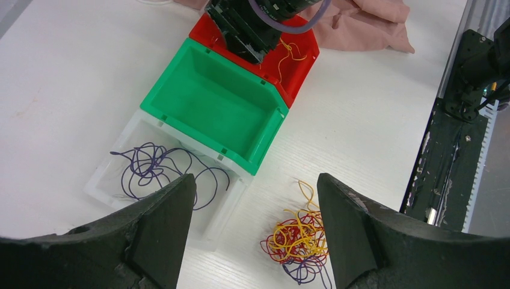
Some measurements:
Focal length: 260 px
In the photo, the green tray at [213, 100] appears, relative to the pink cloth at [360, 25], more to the left.
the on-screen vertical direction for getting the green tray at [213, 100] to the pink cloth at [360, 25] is up
